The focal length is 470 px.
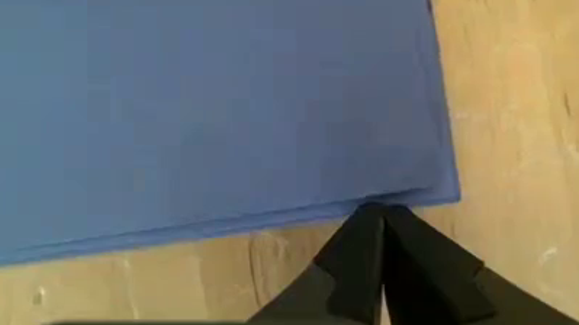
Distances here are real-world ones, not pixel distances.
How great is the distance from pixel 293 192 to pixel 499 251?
48mm

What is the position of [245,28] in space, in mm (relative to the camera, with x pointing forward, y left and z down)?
(107, 9, -30)

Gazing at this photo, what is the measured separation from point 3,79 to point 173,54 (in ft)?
0.13

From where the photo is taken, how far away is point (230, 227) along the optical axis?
0.11 meters

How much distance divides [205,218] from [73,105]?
0.04 meters

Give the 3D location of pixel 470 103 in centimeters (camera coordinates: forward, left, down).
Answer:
(10.1, -4.0, -1.3)

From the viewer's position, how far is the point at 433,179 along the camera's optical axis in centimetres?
10.2

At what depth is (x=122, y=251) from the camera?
11.3cm

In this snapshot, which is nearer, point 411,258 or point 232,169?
point 411,258

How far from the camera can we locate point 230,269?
0.11 m

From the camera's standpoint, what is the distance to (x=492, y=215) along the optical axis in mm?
100

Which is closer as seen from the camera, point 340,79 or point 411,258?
point 411,258

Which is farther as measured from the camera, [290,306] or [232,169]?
[232,169]

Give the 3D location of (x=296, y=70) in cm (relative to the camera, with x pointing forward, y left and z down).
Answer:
(10.5, -0.2, -2.1)

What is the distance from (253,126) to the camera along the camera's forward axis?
4.19 inches

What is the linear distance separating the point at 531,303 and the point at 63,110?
0.337ft

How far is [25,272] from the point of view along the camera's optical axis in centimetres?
11.6

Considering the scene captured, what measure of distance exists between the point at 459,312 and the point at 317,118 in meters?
0.06

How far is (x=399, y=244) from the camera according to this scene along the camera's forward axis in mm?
83

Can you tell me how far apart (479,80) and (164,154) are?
0.07 metres

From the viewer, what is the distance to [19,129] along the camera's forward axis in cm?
11.3
